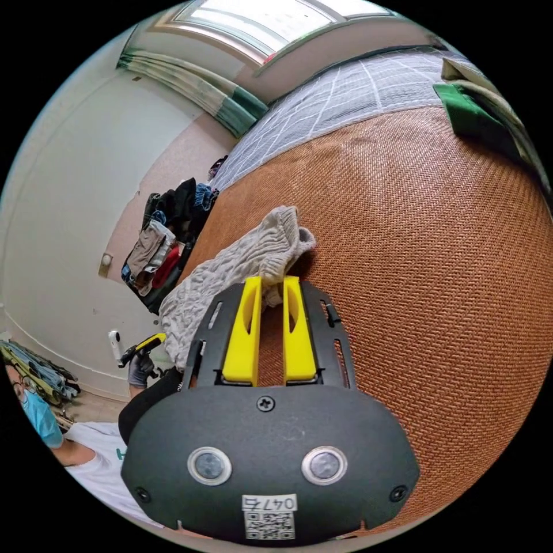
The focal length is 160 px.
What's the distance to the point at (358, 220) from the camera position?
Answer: 0.162 m
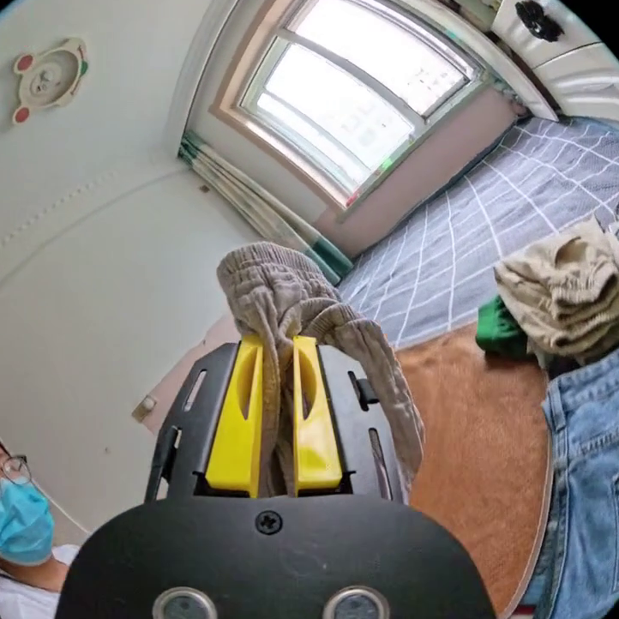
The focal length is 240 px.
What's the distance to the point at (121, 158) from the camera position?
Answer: 1.656 m
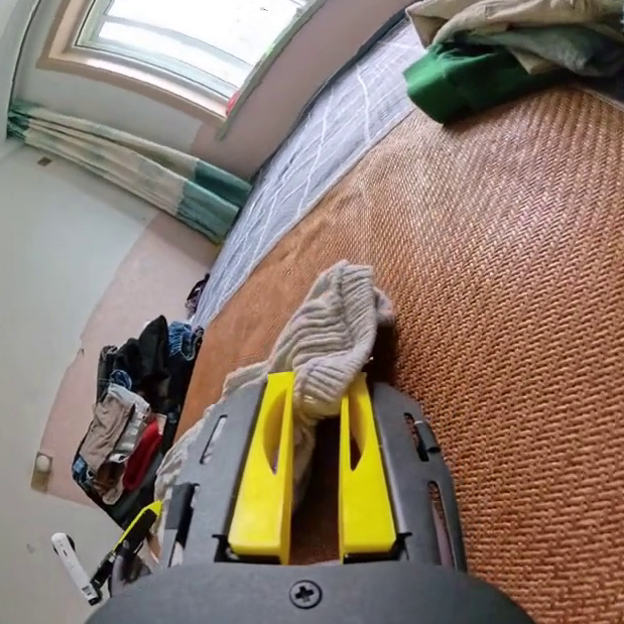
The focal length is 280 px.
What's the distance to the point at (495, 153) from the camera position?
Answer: 0.169 m
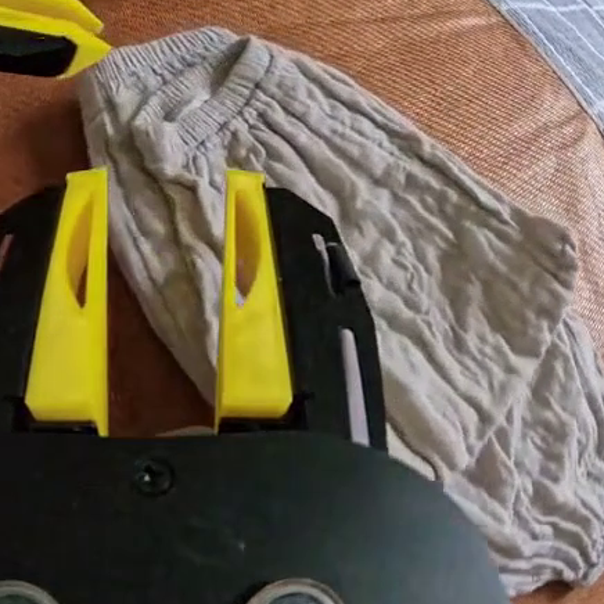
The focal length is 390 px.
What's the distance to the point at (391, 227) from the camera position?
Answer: 0.256 m
